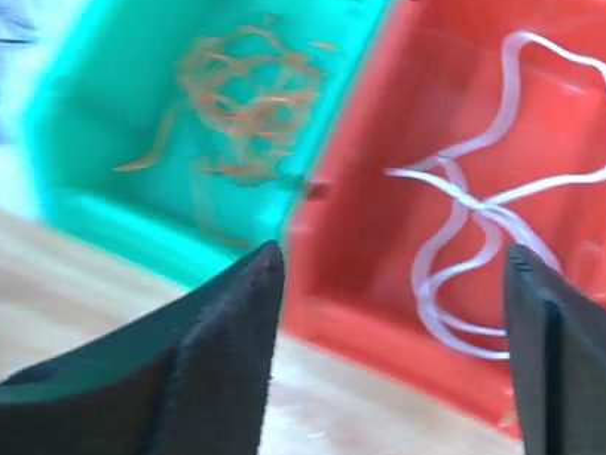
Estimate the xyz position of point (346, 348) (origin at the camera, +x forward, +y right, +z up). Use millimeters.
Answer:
(271, 19, -50)

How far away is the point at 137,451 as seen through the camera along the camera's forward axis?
77 mm

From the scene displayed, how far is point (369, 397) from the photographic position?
0.304 m

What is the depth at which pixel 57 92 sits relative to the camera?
277 mm

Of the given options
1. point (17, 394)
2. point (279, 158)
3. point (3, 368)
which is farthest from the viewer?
point (3, 368)

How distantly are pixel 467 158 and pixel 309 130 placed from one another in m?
0.098

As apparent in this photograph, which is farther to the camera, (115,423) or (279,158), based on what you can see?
(279,158)

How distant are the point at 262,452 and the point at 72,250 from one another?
141 millimetres

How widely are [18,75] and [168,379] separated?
0.332m

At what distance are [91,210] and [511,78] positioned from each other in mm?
208

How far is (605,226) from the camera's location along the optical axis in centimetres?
22.8

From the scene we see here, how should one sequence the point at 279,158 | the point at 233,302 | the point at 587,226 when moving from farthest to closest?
the point at 279,158 > the point at 587,226 > the point at 233,302

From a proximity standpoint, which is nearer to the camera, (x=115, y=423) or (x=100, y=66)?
(x=115, y=423)

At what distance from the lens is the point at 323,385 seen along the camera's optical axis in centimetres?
31.0

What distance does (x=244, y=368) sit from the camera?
0.118 m

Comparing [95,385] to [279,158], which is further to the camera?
[279,158]

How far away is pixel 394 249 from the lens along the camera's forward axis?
30.8cm

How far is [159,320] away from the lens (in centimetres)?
10.3

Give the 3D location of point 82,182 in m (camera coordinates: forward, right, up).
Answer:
(0.308, -0.096, 0.021)

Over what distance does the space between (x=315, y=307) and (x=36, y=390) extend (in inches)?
7.90

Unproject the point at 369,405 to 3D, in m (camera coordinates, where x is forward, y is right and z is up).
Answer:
(0.303, 0.032, -0.082)

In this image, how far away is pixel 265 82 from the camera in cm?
33.5

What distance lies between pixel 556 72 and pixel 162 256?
0.207 m
